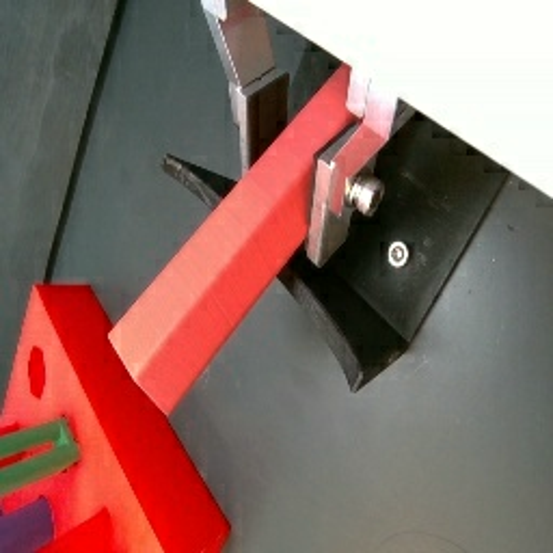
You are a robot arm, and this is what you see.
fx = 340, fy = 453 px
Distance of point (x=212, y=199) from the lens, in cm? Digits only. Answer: 16
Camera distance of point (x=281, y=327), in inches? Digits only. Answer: 8
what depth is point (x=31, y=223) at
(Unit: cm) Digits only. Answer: 36
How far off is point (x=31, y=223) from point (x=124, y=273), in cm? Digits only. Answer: 14
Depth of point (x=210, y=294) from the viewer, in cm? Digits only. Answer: 12
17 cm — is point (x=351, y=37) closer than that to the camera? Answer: yes
